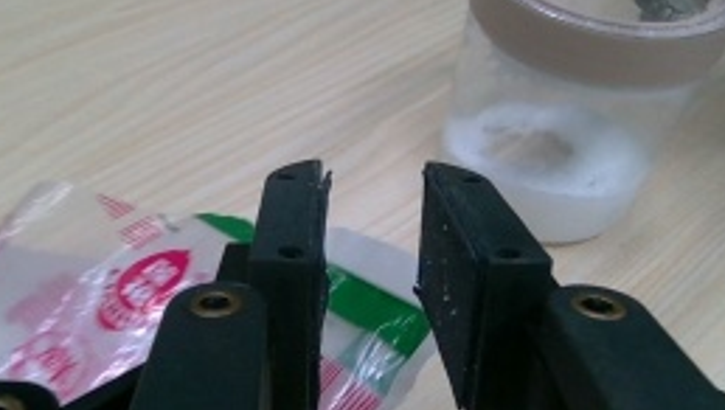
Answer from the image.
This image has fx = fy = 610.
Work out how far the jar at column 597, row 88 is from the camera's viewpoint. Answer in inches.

That's 7.3 inches.

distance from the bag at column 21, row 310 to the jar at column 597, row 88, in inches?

6.9 inches

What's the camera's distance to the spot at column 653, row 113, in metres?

0.192 metres or so.

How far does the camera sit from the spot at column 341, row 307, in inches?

5.9 inches from the camera.

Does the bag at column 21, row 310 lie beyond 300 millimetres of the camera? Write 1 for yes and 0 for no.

0

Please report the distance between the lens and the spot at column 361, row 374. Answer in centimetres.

13.6 centimetres from the camera.

